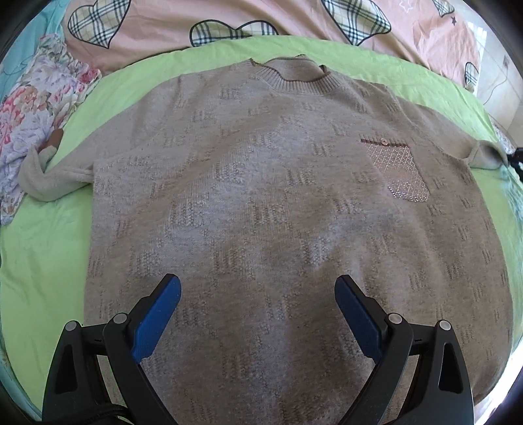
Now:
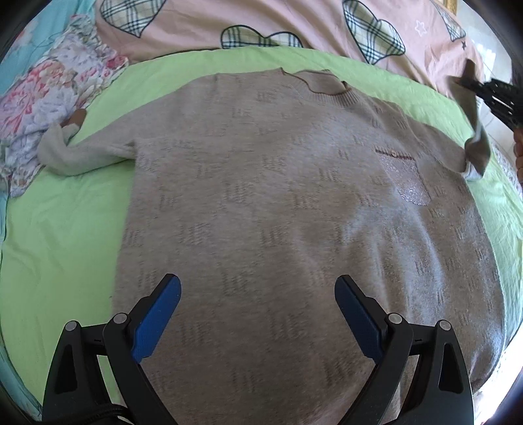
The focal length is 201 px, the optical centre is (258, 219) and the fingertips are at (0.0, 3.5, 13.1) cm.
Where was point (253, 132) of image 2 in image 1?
[215, 135]
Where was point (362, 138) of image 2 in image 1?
[344, 127]
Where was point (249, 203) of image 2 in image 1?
[198, 224]
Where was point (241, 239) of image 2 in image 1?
[192, 266]
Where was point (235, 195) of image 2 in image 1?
[182, 218]
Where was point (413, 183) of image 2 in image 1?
[407, 176]
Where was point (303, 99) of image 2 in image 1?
[275, 90]
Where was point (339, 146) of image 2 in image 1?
[315, 140]
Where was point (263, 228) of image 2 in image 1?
[216, 251]
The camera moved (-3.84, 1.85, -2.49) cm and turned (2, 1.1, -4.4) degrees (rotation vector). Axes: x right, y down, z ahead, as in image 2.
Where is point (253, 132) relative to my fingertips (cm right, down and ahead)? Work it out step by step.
Same point in image 1: (215, 135)
Lens distortion: too large to triangulate
Depth ≈ 21.7 cm
Right of the camera ≈ -0.5 cm
Down from the camera ≈ -10.1 cm
Offset = (right, down, depth) − fingertips = (-0.5, -10.1, 21.7) − (0.0, 3.5, 13.1) = (-0.5, -13.6, 8.6) cm
Would closing now pinch that exact spot? no
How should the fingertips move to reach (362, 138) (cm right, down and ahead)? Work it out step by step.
Same point in image 1: (344, 127)
Lens distortion: too large to triangulate
Depth ≈ 23.8 cm
Right of the camera ≈ 14.6 cm
Down from the camera ≈ -11.4 cm
Offset = (right, down, depth) − fingertips = (14.6, -11.4, 23.8) − (0.0, 3.5, 13.1) = (14.6, -14.9, 10.7) cm
Would closing now pinch that exact spot? no
